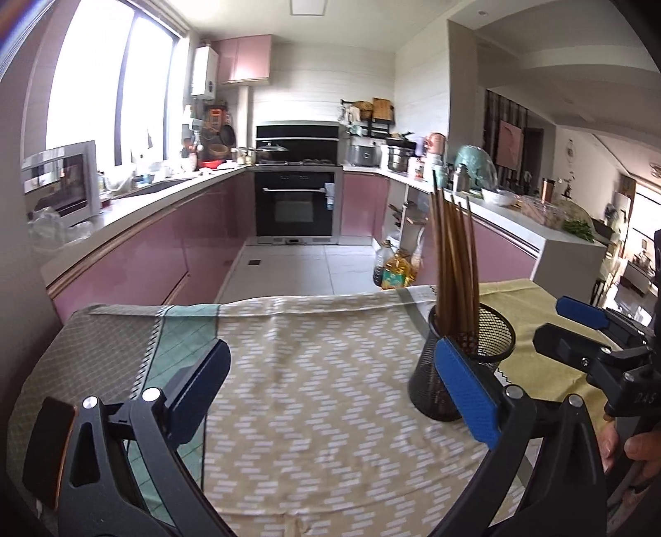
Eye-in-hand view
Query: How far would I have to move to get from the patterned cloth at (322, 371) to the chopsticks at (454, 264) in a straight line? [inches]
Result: 7.1in
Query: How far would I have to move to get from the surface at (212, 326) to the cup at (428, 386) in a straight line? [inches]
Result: 10.6in
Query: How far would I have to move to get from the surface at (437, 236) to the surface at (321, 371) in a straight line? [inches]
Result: 7.4in
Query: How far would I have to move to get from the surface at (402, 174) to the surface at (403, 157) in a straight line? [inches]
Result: 10.1in
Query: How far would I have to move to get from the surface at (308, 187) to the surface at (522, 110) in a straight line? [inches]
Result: 141.1in
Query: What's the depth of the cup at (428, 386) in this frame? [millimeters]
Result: 209mm
